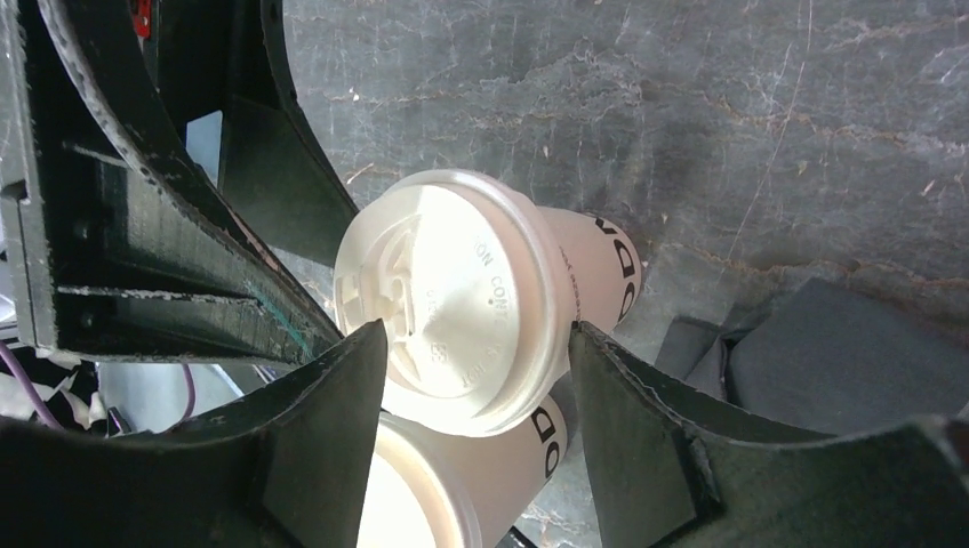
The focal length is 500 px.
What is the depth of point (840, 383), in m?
0.166
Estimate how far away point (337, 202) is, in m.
0.206
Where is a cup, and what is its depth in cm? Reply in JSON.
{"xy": [475, 267], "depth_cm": 14.4}
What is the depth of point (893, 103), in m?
0.177
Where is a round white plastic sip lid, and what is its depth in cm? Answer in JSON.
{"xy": [418, 514], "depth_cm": 18.7}
